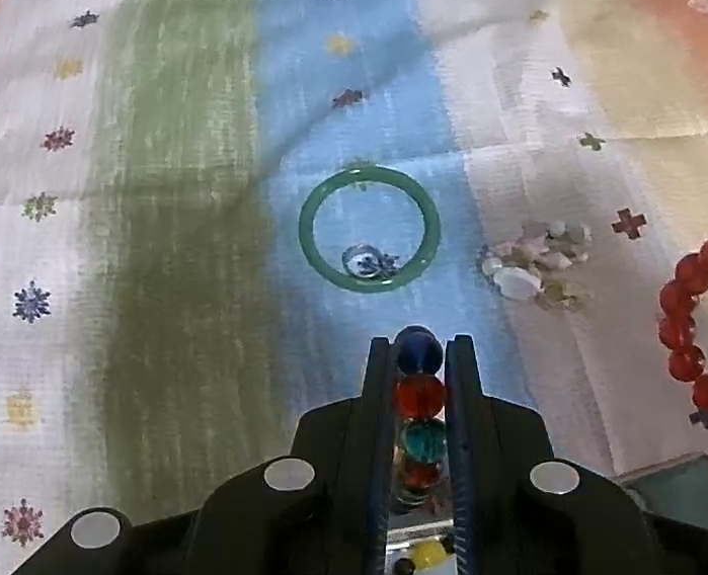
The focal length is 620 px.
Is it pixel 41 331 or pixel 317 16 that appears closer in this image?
pixel 41 331

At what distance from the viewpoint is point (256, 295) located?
0.310 m

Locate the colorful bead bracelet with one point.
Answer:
(419, 401)

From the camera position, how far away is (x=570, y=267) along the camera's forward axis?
31.4cm

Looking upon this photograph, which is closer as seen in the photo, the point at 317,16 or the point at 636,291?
the point at 636,291

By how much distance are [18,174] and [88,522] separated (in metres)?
0.331

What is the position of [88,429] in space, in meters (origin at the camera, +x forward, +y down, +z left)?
(0.270, 0.069, 0.125)

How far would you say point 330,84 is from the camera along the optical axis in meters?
0.376

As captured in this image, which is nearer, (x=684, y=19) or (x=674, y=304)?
(x=674, y=304)

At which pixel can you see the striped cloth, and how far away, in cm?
[166, 148], 35.1 cm

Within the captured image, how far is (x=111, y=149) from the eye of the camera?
0.349m

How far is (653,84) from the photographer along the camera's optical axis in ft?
1.240

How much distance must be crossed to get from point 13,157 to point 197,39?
14.8cm

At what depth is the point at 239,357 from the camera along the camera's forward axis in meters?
0.294

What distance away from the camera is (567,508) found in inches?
2.87

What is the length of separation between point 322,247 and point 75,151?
168 mm

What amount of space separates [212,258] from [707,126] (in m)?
0.328

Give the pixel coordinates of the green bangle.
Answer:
(371, 241)

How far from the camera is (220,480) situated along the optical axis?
263 millimetres

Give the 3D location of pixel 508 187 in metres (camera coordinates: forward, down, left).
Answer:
(0.337, -0.055, -0.086)
